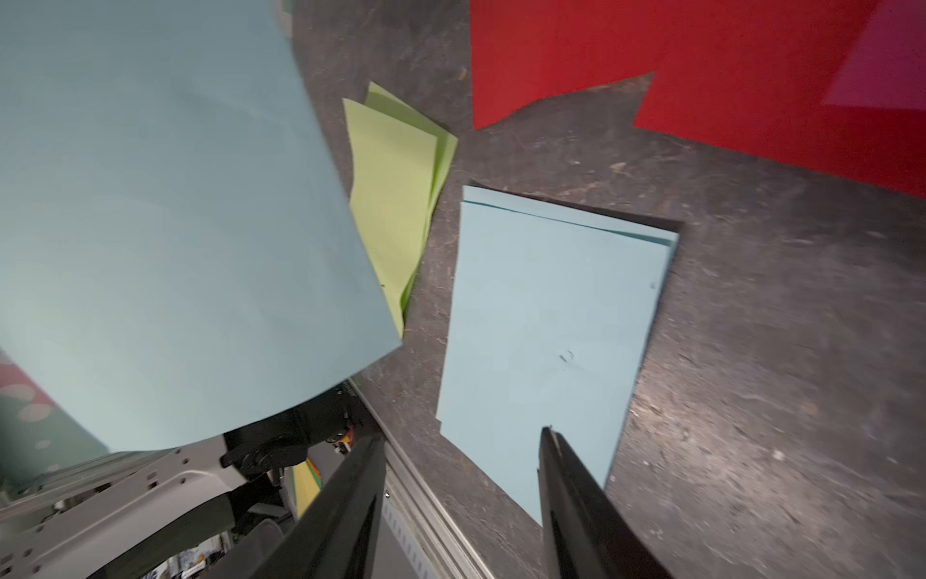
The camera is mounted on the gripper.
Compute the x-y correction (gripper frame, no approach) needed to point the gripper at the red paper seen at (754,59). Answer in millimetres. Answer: 123 mm right, then 104 mm up
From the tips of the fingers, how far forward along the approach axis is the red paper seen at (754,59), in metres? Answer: ~0.096 m
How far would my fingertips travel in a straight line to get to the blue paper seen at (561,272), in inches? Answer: ~5.6 in
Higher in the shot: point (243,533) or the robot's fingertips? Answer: the robot's fingertips
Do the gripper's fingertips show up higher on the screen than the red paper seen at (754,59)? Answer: no
